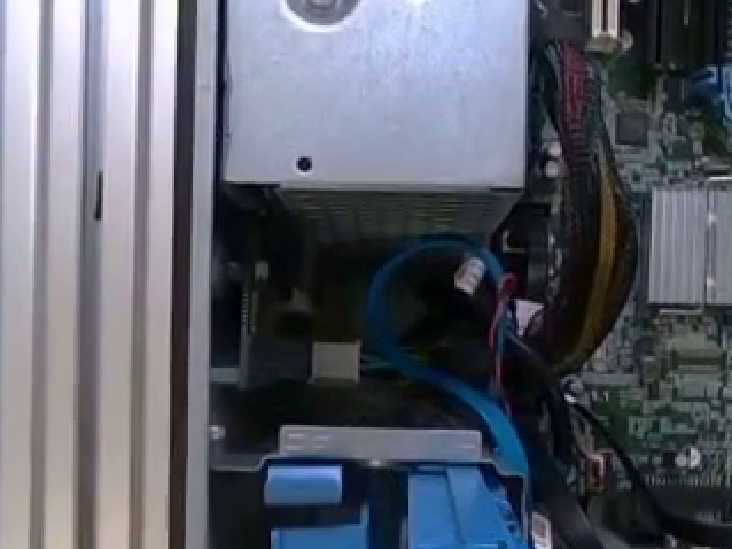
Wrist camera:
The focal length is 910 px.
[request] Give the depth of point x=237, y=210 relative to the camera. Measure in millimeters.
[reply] Maybe 208 mm.
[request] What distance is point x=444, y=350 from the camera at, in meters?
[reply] Estimated at 0.265 m.
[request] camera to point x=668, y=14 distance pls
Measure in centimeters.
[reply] Its depth is about 33.5 cm.
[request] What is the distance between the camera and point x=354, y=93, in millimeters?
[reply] That's 192 mm.
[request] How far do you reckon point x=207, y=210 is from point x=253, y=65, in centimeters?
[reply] About 3.2 cm.
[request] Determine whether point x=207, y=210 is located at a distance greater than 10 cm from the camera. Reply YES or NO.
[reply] YES.
